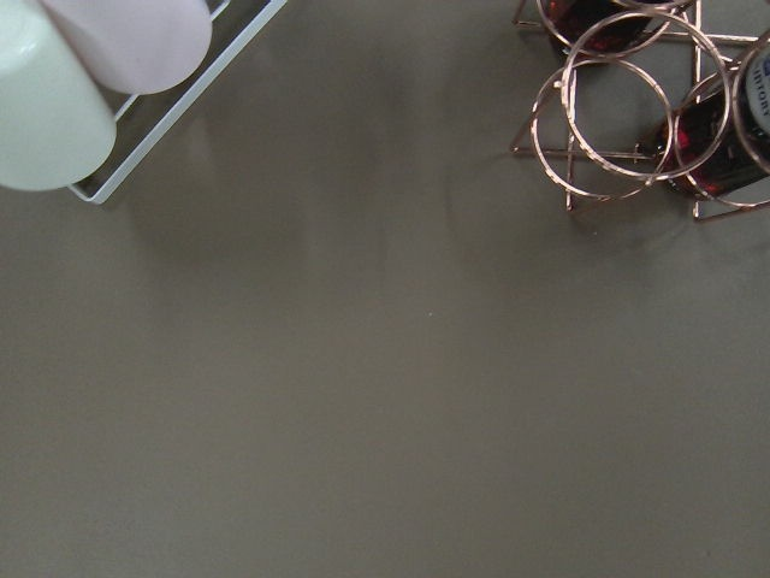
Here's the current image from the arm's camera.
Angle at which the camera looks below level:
89°
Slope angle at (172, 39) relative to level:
72°
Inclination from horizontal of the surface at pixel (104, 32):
78°
